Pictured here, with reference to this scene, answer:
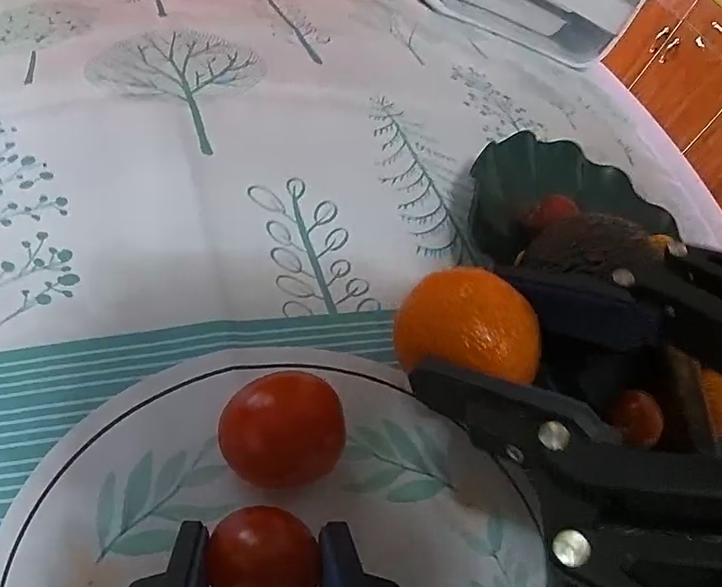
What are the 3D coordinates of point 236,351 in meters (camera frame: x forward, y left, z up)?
(0.162, 0.041, -0.019)

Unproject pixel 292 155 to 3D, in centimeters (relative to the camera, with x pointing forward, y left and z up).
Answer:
(22.9, 2.9, 6.5)

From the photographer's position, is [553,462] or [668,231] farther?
[668,231]

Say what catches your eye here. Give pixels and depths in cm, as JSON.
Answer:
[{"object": "orange", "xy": [465, 322], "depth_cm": 14.0}, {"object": "larger tomato", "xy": [282, 429], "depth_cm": 12.6}, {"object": "small red tomato", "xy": [262, 565], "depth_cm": 9.7}, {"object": "white leaf-patterned plate", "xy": [423, 560], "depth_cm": 14.5}]

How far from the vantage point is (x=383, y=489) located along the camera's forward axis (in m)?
0.154

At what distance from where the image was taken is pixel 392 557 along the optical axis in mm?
142

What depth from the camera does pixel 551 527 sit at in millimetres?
93

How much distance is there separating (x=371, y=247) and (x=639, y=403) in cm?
13.2

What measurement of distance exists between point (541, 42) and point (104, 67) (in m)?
0.452

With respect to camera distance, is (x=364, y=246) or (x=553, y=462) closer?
(x=553, y=462)

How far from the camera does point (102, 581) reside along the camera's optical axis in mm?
106

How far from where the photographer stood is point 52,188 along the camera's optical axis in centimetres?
17.3

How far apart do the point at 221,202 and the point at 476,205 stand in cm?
10.5

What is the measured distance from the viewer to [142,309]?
158 millimetres

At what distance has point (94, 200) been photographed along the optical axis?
177 mm

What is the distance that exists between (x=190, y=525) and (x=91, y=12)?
1.062 ft

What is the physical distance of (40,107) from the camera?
19.8cm

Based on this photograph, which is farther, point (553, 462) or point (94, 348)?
point (94, 348)
